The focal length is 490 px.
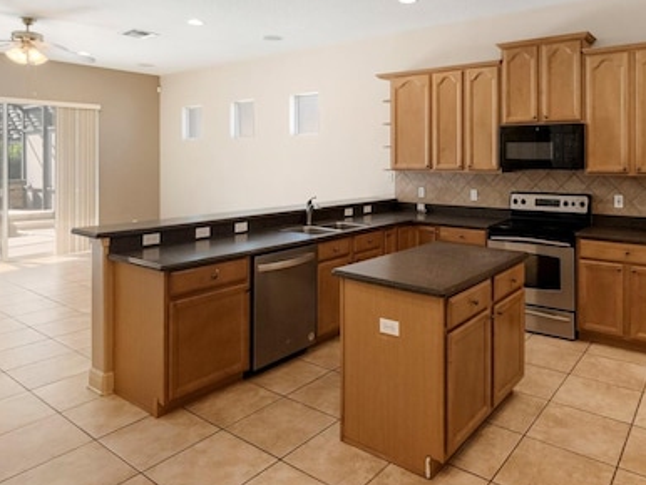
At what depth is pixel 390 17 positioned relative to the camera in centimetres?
494

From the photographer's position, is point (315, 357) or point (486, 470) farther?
point (315, 357)

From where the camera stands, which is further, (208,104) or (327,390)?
(208,104)

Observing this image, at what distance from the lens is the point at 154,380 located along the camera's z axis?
3.17 metres

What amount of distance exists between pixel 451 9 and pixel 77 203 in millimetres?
6282

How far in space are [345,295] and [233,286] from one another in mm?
1021

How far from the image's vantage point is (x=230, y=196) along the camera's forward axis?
782 cm

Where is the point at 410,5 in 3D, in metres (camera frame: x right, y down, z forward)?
(0.86, -2.32, 4.53)

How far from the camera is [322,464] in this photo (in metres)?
2.61

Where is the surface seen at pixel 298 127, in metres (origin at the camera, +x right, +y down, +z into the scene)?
(-0.31, -1.62, 6.78)

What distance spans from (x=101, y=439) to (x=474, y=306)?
215cm

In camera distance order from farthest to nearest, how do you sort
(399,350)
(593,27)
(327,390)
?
(593,27)
(327,390)
(399,350)

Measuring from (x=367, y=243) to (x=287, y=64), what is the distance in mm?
3507

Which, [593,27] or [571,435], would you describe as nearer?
[571,435]

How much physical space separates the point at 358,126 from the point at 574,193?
8.77 feet

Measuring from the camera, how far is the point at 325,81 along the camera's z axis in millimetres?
6308

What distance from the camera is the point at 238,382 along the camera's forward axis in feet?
11.8

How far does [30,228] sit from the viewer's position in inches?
311

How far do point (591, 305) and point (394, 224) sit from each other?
184 centimetres

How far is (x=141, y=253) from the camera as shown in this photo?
334 cm

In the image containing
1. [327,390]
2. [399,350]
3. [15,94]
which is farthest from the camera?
[15,94]

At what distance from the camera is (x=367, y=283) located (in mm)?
2521

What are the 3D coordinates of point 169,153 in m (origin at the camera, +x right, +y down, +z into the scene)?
(-2.60, -1.59, 8.71)
